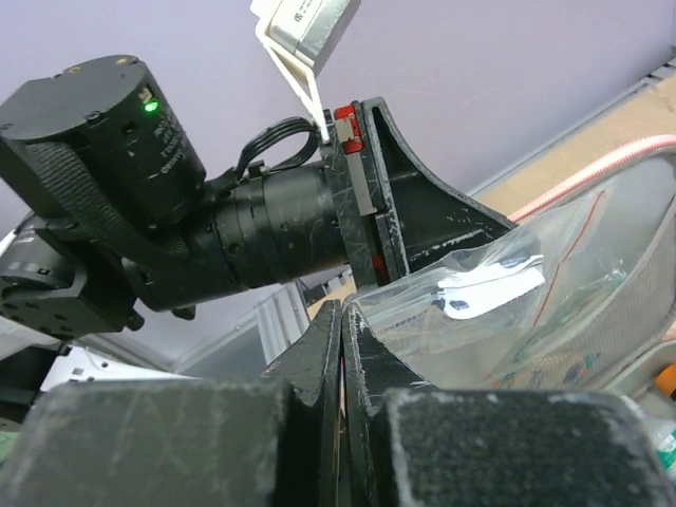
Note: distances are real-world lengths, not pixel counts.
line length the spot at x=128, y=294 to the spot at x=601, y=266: 26.4 centimetres.
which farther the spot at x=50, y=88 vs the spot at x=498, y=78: The spot at x=498, y=78.
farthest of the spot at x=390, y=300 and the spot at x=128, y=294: The spot at x=128, y=294.
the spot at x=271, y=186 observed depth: 20.0 centimetres.
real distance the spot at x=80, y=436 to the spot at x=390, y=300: 14.8 centimetres.
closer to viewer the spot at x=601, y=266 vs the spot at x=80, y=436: The spot at x=80, y=436.
